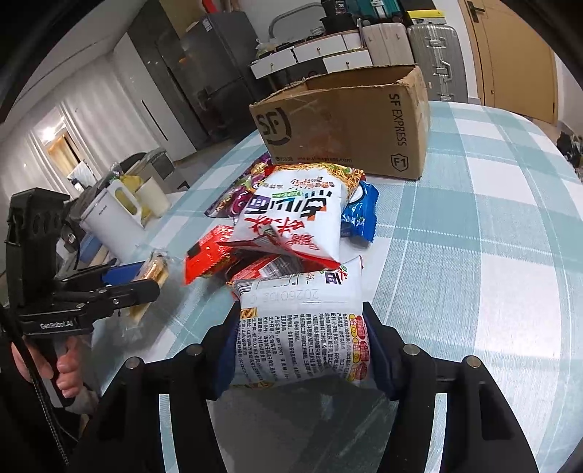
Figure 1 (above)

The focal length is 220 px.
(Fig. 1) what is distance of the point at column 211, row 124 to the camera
2.13 m.
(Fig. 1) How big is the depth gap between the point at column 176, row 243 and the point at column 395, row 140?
0.12 m.
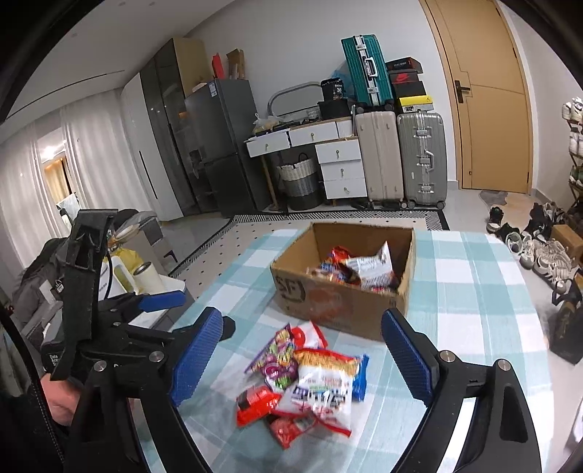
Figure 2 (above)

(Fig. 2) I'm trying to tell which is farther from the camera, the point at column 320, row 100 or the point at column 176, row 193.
The point at column 176, row 193.
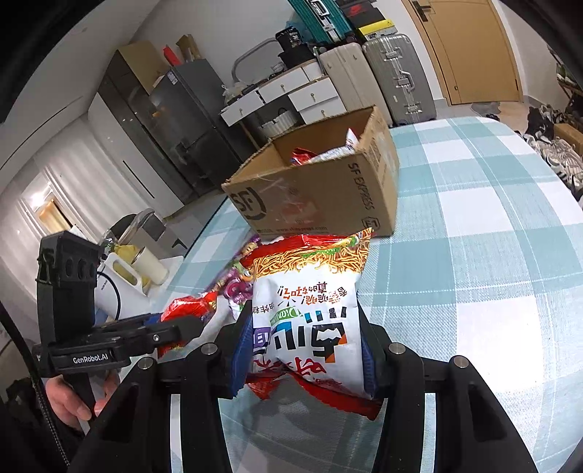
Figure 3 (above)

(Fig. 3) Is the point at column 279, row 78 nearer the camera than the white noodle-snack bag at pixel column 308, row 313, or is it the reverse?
The white noodle-snack bag at pixel column 308, row 313.
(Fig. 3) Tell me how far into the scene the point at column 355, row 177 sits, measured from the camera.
0.18 m.
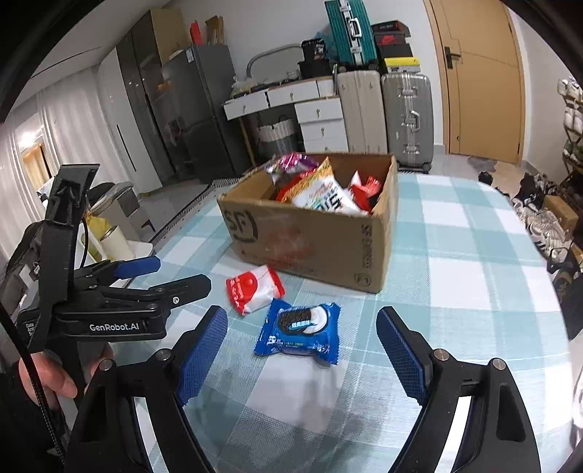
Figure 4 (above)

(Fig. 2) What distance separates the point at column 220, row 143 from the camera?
1.88 m.
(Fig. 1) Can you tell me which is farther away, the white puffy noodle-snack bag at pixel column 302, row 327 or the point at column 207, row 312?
The point at column 207, row 312.
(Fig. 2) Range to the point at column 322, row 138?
1.57 m.
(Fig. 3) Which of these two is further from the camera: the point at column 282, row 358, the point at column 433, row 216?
The point at column 433, row 216.
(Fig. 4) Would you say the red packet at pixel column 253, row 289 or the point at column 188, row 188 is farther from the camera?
The point at column 188, row 188.
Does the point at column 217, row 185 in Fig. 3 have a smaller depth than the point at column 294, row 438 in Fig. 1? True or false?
False.
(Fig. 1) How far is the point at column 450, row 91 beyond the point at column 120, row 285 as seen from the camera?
0.82 m.
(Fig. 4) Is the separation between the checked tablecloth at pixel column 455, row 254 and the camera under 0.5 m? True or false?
True.
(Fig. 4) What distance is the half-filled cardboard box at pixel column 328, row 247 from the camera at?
0.21 m.
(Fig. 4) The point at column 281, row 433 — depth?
0.14 m.
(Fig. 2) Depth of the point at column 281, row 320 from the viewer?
0.38 m.
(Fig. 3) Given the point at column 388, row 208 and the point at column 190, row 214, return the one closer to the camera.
The point at column 388, row 208.
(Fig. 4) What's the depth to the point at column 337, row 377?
0.17 m.
